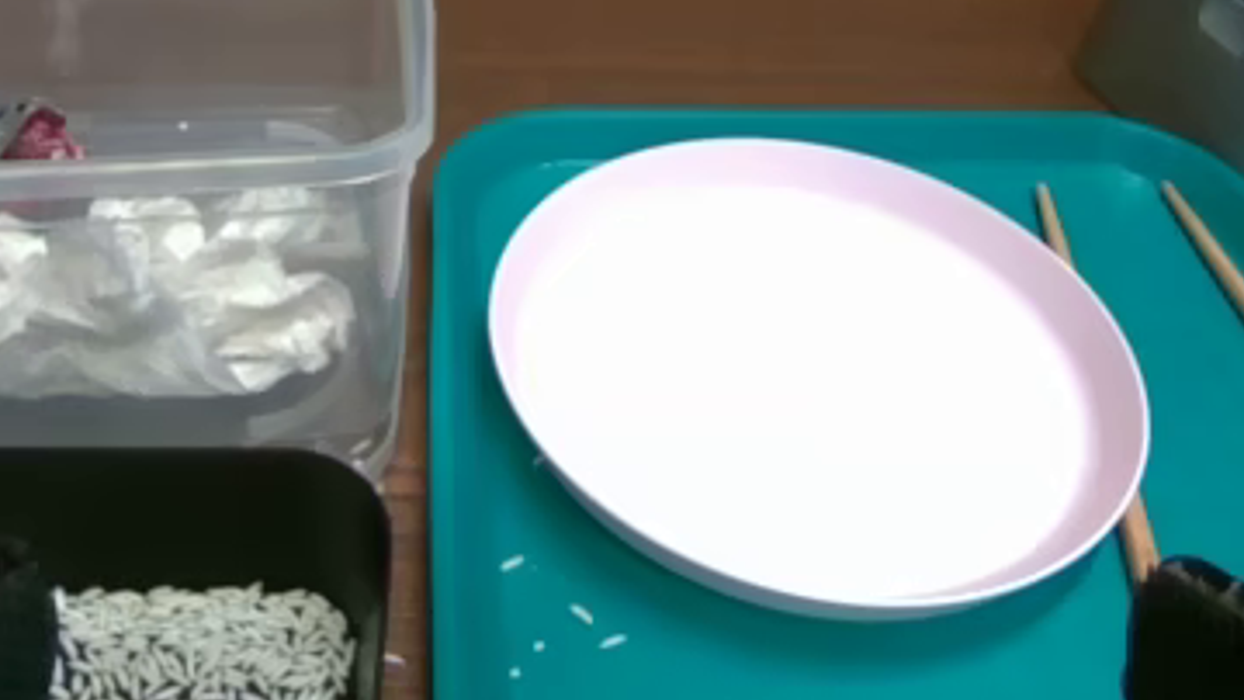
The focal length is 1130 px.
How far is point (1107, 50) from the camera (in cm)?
49.5
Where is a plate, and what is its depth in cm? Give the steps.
Pixel: (819, 372)
Opposite edges: (489, 298), (1141, 461)
Size in the image = √((1141 − 489)² + (461 − 298)²) = 672 px
Real size ≈ 18.3 cm
Distance from the camera = focal length × real size / size in the image = 1130 × 18.3 / 672 = 30.8 cm
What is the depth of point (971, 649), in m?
0.268
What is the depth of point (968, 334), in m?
0.350
